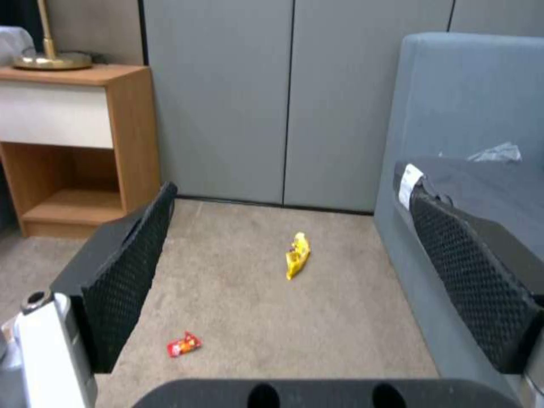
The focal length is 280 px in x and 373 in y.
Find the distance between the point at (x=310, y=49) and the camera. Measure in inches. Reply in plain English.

From where the picture was taken, the point at (x=310, y=49) is about 41.2 in away.

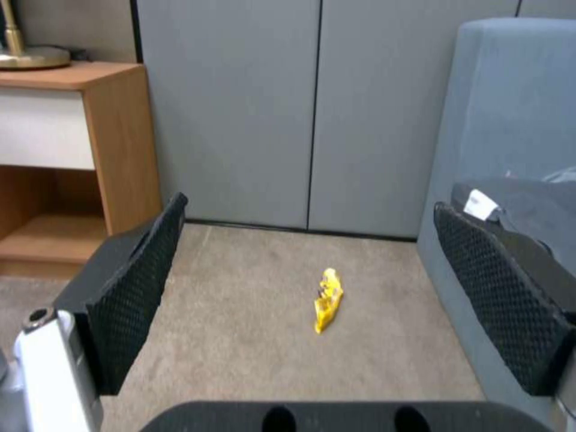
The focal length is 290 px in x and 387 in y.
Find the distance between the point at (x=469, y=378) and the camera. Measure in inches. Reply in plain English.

From where the picture was taken, the point at (x=469, y=378) is about 26.3 in away.

